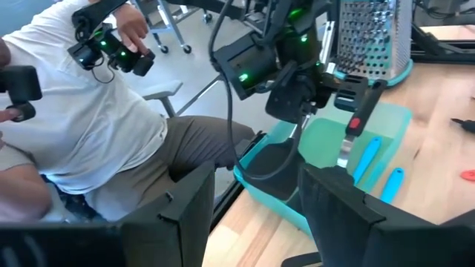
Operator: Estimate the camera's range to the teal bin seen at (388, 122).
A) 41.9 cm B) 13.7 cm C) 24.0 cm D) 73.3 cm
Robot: A
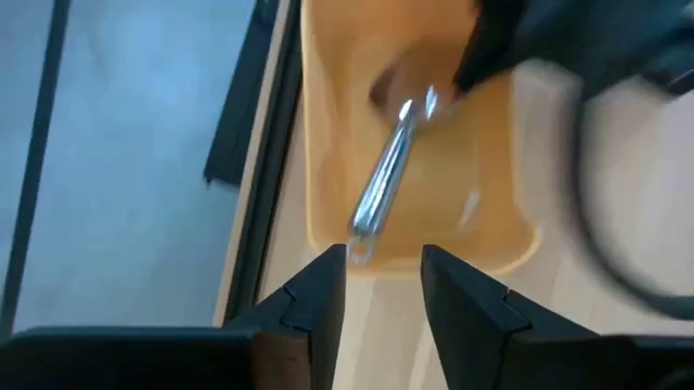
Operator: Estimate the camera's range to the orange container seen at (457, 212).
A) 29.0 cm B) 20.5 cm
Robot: A
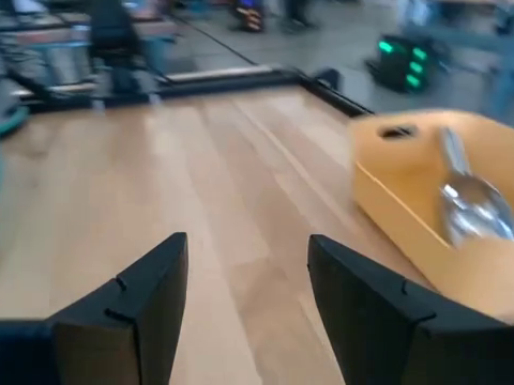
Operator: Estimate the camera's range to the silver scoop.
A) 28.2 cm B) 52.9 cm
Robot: A
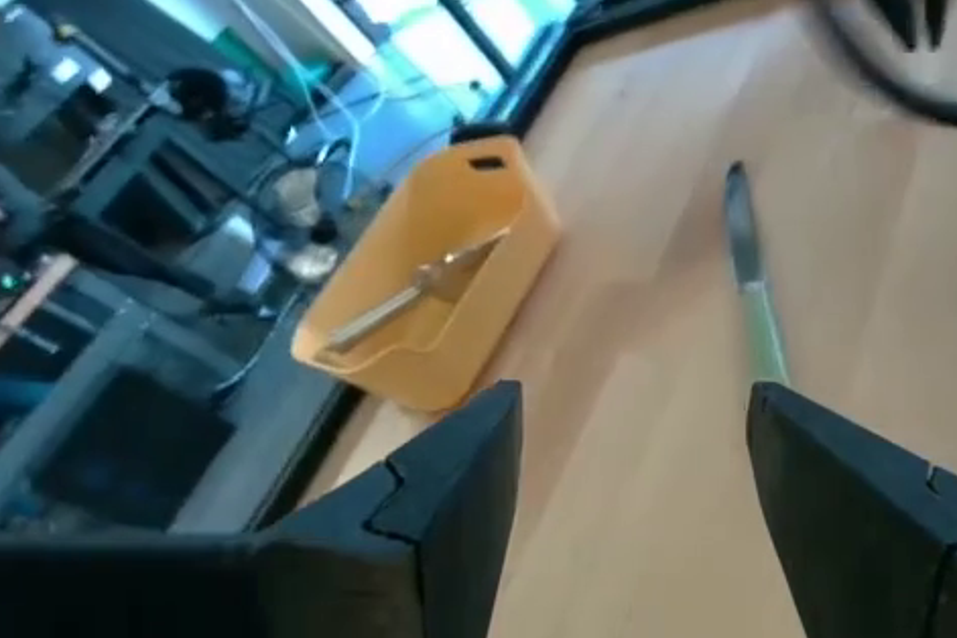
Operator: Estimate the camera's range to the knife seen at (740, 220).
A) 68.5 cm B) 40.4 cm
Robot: B
